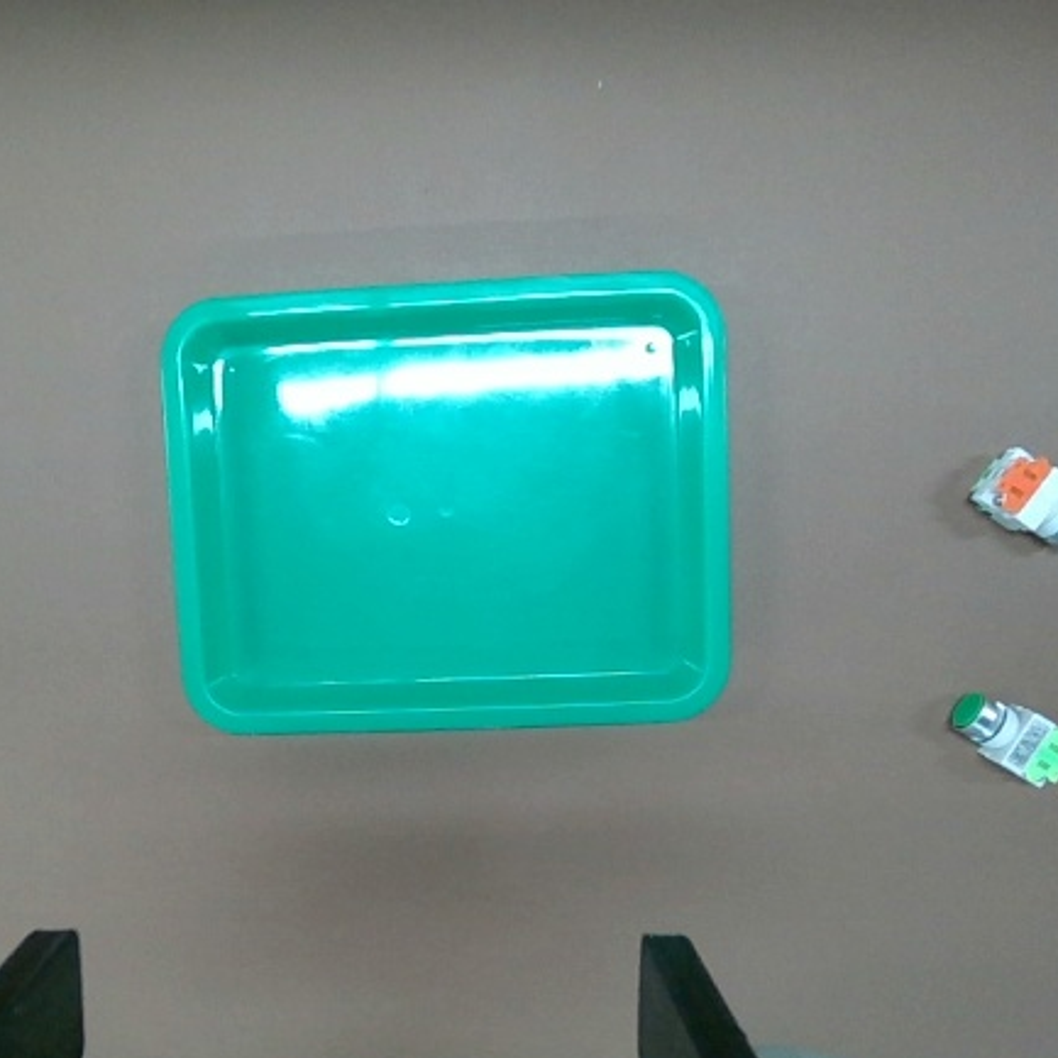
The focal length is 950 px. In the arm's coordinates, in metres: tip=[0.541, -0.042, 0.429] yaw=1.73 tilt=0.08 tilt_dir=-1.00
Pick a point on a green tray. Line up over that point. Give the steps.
Green tray: at (450, 494)
Going straight down, the gripper lands at: (461, 611)
Gap right in the picture ≈ -0.007 m
Gap up in the picture ≈ 0.073 m
Picture right, in the arm's axes = (cos(yaw), sin(yaw)) = (cos(1.73), sin(1.73)) = (-0.159, 0.987)
Picture up, in the arm's axes = (-sin(yaw), cos(yaw)) = (-0.987, -0.159)
Move = gap right × picture right + gap up × picture up = -0.007 × (-0.159, 0.987) + 0.073 × (-0.987, -0.159) = (-0.071, -0.019) m
New position = tip + move = (0.541, -0.042) + (-0.071, -0.019) = (0.470, -0.061) m
Distance to move = √((-0.071)² + (-0.019)²) = 0.073 m
Already lined up (within 0.02 m)? 0.073 ≥ 0.02, so no
